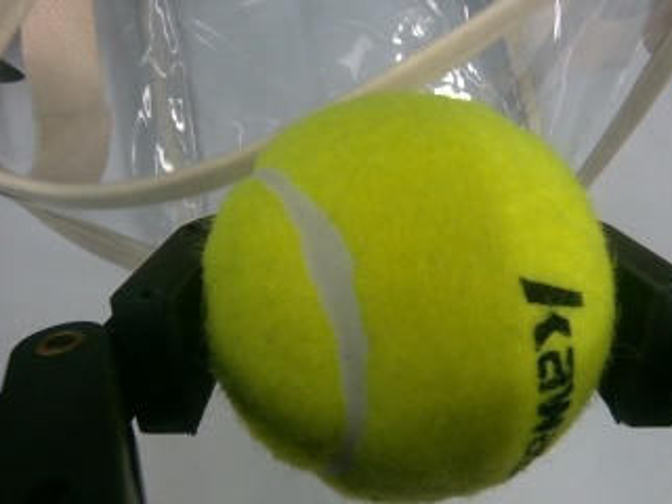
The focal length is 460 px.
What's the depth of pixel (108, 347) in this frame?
71 mm

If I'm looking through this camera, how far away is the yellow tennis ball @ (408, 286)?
60 mm

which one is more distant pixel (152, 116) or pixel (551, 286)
pixel (152, 116)

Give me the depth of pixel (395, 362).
60 mm

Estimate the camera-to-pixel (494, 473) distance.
64 mm

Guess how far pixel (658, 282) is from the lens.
72 mm

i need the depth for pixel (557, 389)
63 mm

